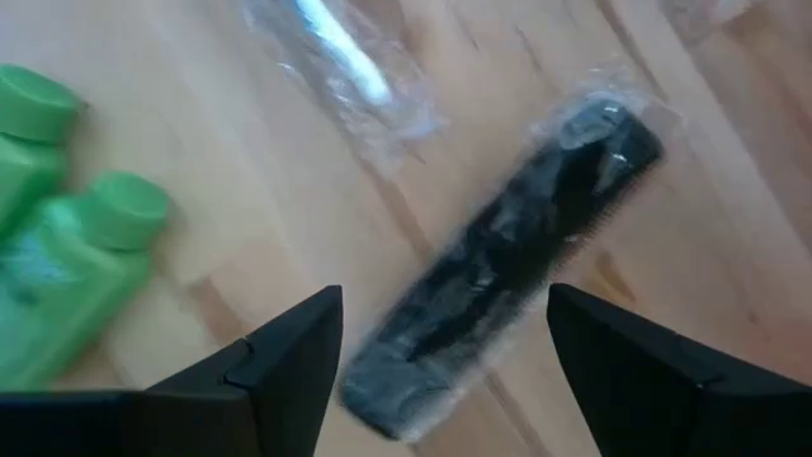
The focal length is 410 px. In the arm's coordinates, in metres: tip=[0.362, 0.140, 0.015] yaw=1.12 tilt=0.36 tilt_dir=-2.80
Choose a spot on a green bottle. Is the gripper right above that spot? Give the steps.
Green bottle: at (74, 255)
Going straight down, the gripper lands at: (462, 287)
Offset right in the picture ≈ -0.118 m
Offset up in the picture ≈ 0.009 m
Picture right, in the arm's axes = (cos(yaw), sin(yaw)) = (cos(1.12), sin(1.12)) = (0.436, 0.900)
Picture up, in the arm's axes = (-sin(yaw), cos(yaw)) = (-0.900, 0.436)
Move = offset right × picture right + offset up × picture up = -0.118 × (0.436, 0.900) + 0.009 × (-0.900, 0.436) = (-0.060, -0.102) m
Goal = tip + move = (0.362, 0.140) + (-0.060, -0.102) = (0.302, 0.038) m
Distance to move = √((-0.060)² + (-0.102)²) = 0.118 m
Lined up (within 0.02 m)? 0.118 ≥ 0.02, so no
